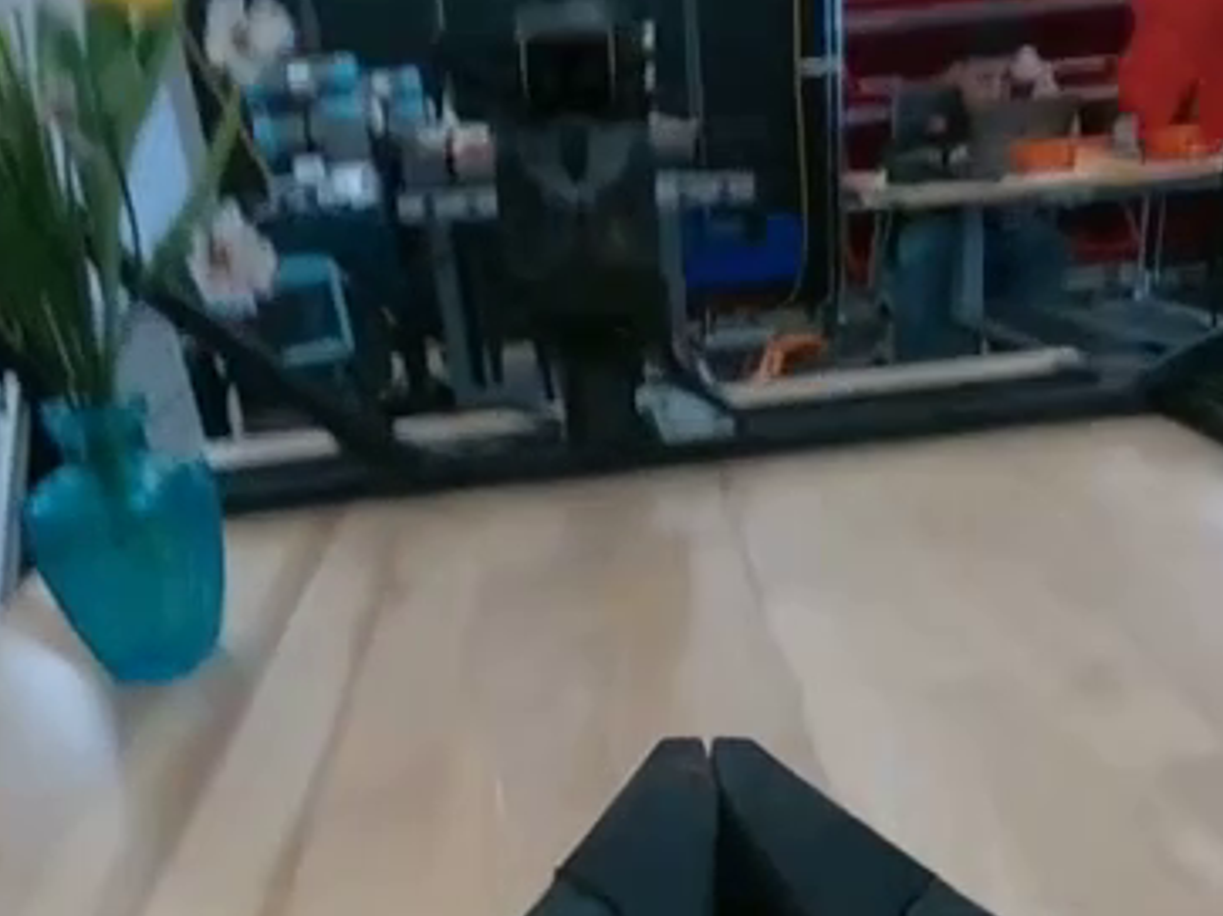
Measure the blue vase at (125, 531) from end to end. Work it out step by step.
Real size ≈ 12.9 cm
Edges: (125, 403), (125, 681)
Size in pixels = 681 - 403 = 278 px
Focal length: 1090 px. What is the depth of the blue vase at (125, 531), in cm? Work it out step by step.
Distance from the camera = focal length × real size / size in pixels = 1090 × 12.9 / 278 = 50.6 cm
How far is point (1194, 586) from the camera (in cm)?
49.1
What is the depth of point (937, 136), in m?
3.234
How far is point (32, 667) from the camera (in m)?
0.542
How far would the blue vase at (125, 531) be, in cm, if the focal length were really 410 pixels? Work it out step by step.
Distance from the camera = focal length × real size / size in pixels = 410 × 12.9 / 278 = 19.0 cm
